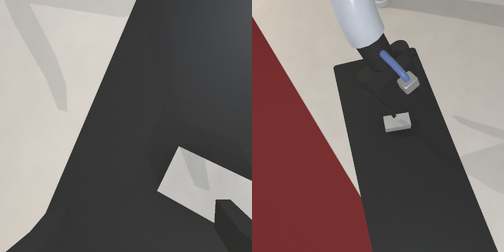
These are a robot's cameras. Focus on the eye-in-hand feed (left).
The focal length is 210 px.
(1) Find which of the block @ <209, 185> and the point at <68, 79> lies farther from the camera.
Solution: The point at <68, 79>
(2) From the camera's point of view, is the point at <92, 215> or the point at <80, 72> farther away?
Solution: The point at <80, 72>
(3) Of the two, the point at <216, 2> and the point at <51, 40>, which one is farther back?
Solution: The point at <51, 40>
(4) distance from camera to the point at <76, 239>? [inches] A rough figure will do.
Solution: 7 in
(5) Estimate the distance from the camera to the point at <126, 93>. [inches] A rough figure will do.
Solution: 8 in
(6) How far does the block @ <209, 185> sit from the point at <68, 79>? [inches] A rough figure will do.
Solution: 7 in
